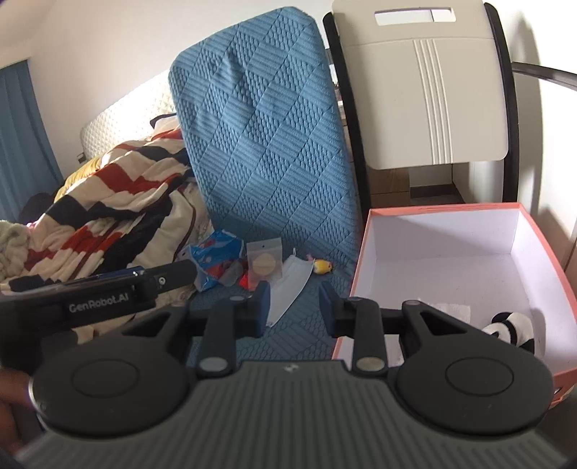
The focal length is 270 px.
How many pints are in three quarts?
There are six pints in three quarts.
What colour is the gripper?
The gripper is black.
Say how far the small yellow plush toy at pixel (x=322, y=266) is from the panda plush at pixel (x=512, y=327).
~36.1 cm
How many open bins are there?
There is one open bin.
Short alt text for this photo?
Robot gripper facing small items and an open bin
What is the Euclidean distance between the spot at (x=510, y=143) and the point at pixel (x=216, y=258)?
~64.6 cm
